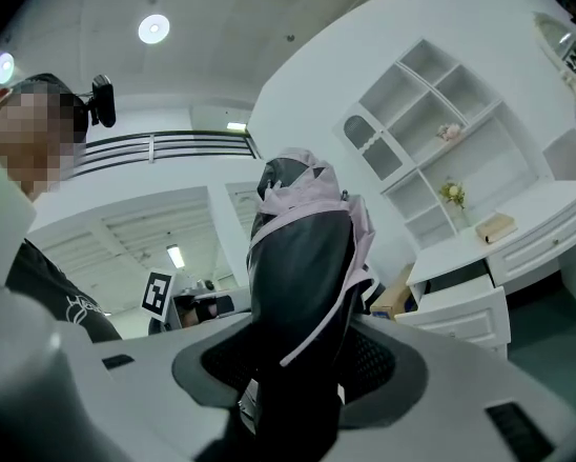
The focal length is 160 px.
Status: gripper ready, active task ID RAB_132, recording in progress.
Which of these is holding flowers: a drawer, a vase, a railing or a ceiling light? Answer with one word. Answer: Vase
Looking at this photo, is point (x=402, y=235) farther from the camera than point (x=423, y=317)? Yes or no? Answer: Yes.
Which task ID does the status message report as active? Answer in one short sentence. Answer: The active task ID is RAB_132.
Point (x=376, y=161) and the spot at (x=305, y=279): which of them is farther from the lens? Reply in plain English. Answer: Farther: point (x=376, y=161)
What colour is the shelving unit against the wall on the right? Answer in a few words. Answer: It is white.
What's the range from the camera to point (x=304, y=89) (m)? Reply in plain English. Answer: Approximately 1.540 meters.
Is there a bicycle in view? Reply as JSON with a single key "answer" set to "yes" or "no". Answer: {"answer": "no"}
